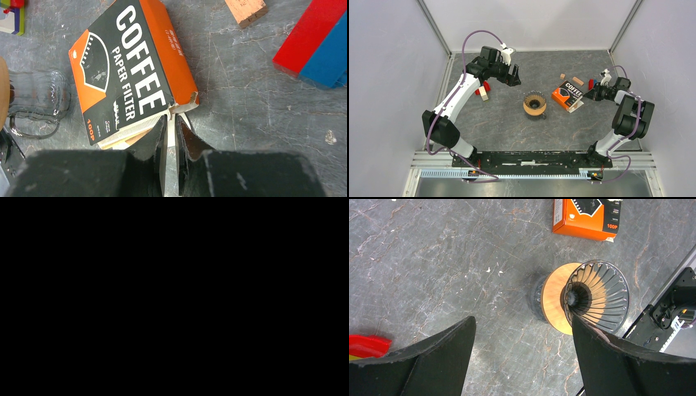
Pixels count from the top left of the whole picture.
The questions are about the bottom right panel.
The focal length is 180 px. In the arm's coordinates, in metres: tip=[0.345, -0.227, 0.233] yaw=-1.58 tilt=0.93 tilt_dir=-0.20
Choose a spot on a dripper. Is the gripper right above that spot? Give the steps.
Dripper: at (598, 295)
Going straight down, the gripper lands at: (496, 310)
Gap right in the image ≈ 0.154 m
Gap up in the image ≈ 0.026 m
Image right, in the arm's axes = (cos(yaw), sin(yaw)) = (cos(-1.58), sin(-1.58)) = (-0.009, -1.000)
Image up, in the arm's axes = (-sin(yaw), cos(yaw)) = (1.000, -0.009)
Move = gap right * image right + gap up * image up = 0.154 * (-0.009, -1.000) + 0.026 * (1.000, -0.009) = (0.025, -0.154) m
Target = tip + move = (0.345, -0.227) + (0.025, -0.154) = (0.370, -0.381) m
Length of the move = sqrt(0.025^2 + (-0.154)^2) = 0.156 m
Lined up (within 0.02 m)? 0.156 >= 0.02, so no
